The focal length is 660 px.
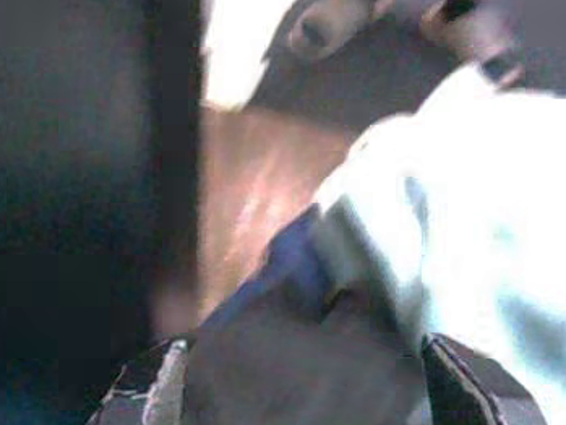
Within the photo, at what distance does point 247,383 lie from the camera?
0.771 ft

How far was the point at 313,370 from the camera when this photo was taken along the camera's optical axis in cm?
24.4

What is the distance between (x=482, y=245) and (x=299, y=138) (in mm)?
889

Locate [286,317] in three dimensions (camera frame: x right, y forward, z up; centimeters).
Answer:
(0.1, 26.9, -4.3)

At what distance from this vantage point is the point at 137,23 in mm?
171

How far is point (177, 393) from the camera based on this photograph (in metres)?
0.099

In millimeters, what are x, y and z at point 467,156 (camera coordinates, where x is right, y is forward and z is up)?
(71, 267, 21)

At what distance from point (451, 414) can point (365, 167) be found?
0.691 ft

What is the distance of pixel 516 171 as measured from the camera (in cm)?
25.5

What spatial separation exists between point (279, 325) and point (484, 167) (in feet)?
0.323

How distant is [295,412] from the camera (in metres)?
0.226

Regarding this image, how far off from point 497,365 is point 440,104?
20.3 cm

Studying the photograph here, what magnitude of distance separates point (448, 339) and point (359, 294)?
18.2 centimetres

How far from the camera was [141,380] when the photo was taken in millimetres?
89

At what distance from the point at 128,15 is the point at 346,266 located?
170mm

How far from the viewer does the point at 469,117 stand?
27.5cm

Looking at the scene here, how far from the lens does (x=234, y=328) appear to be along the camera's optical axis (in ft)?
0.849

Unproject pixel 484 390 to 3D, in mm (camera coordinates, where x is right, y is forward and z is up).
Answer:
(27, 89, -24)
